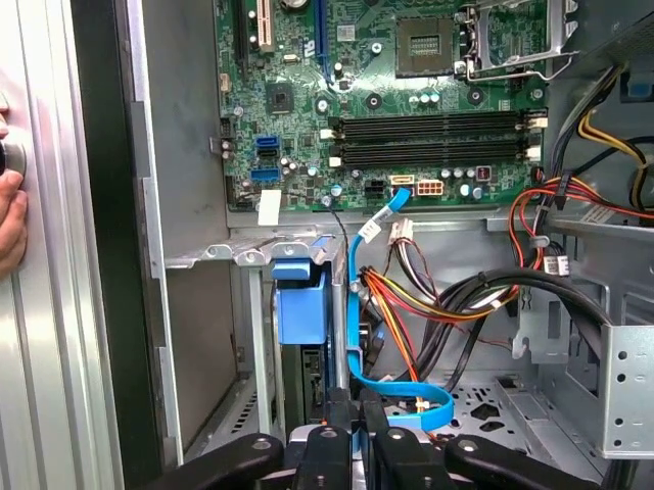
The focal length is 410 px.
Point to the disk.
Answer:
[308, 379]

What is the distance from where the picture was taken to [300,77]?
31.0 cm

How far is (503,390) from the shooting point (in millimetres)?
307

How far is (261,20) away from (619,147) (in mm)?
257

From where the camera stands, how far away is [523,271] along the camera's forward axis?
256mm

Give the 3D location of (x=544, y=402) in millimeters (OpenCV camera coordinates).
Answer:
(165, 116, 305)

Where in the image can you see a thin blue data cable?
(393, 392)

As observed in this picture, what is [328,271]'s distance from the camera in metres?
0.195

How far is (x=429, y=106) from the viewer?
0.995 feet

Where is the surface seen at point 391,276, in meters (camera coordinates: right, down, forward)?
(0.053, 0.021, 0.333)

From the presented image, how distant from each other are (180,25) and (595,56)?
0.885ft

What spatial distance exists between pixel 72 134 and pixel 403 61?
28.8cm

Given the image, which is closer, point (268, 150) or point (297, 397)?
point (297, 397)

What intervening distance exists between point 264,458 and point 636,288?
0.203 meters

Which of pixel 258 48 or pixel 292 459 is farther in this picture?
pixel 258 48

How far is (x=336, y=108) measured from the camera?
310 millimetres

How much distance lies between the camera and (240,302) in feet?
1.152

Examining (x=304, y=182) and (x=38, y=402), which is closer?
(x=304, y=182)

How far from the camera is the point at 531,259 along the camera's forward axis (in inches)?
11.58
